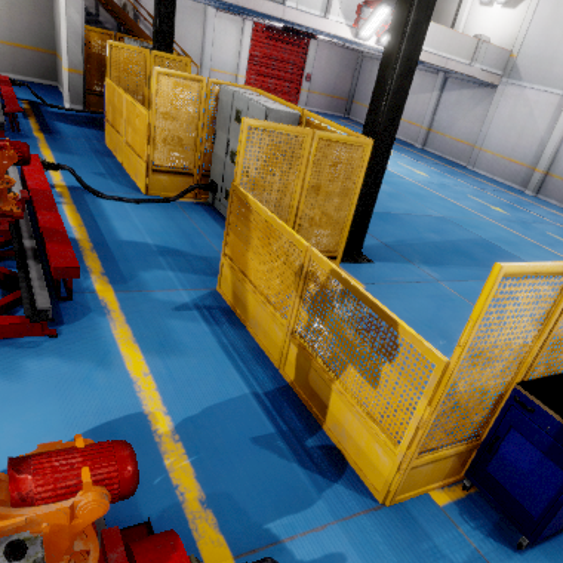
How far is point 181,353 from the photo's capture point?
527cm

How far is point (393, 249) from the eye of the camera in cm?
1025

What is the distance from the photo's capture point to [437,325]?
7.28 meters

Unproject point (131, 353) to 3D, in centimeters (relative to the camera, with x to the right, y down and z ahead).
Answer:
(-159, 80, 510)

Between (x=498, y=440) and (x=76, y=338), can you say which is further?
(x=76, y=338)

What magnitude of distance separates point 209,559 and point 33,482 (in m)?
1.57

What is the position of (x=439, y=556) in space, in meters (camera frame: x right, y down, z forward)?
(1.25, 2.18, 3.39)

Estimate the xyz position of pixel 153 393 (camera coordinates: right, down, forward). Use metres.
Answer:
(-1.23, 1.11, 4.57)

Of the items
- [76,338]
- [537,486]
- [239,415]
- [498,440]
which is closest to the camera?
[537,486]

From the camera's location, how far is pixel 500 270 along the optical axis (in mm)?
2883

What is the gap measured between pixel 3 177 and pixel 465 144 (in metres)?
23.7

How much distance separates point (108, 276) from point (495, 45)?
22.4 meters

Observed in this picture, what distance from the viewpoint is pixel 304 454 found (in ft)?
13.7

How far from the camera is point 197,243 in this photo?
326 inches

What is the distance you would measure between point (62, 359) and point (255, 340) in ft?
6.96

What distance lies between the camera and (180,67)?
13.2 meters

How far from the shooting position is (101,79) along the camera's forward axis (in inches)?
637

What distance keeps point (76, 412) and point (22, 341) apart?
1.25 m

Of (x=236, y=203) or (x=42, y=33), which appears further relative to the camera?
(x=42, y=33)

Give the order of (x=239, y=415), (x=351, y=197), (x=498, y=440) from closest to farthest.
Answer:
(x=498, y=440) → (x=239, y=415) → (x=351, y=197)

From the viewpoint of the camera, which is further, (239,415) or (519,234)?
(519,234)

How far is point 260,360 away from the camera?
5431mm

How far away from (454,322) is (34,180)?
6.74 meters
